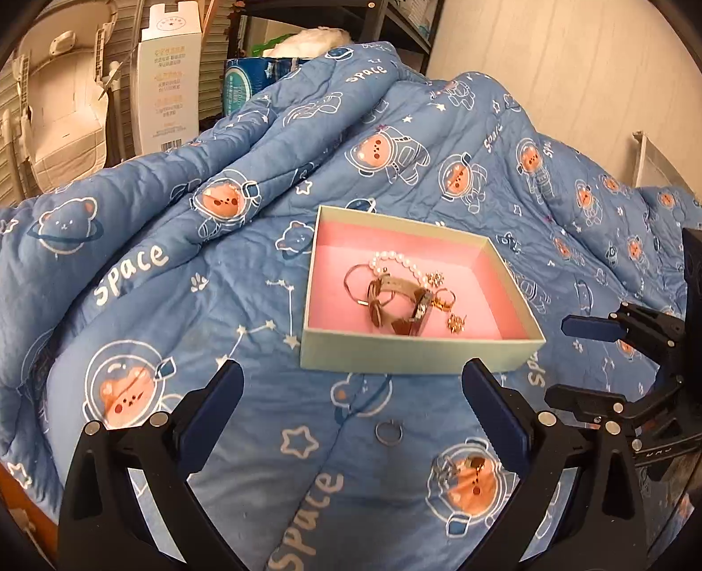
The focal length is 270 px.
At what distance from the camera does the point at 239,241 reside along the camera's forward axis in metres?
0.26

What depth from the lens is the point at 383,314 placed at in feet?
0.71

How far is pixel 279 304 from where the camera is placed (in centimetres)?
22.0

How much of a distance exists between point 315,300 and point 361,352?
79 millimetres

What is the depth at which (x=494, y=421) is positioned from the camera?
7.7cm

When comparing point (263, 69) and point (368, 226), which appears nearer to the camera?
point (368, 226)

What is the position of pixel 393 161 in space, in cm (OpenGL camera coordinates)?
(5.4, 15.8, -32.3)

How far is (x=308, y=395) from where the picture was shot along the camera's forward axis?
170mm

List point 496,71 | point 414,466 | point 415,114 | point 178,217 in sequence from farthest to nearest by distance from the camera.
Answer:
point 496,71 > point 415,114 > point 178,217 > point 414,466

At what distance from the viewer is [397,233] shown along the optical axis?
11.21 inches

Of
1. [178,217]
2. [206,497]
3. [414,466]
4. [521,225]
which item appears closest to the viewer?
[206,497]

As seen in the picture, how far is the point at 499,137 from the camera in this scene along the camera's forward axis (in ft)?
1.24

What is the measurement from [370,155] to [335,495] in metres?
0.34

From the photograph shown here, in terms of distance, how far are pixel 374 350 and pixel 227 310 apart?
117 millimetres

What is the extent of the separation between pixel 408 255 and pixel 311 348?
180mm

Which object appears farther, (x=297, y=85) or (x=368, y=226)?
(x=297, y=85)

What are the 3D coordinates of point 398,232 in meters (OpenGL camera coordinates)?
(0.050, 0.056, -0.284)

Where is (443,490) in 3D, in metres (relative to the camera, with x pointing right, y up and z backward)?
(0.060, -0.135, -0.135)

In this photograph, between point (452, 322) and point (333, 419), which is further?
point (452, 322)

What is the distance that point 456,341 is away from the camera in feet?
0.56

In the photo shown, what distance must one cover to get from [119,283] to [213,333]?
90 mm

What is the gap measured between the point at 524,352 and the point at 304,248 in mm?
232

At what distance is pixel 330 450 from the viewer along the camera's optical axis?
0.15 meters
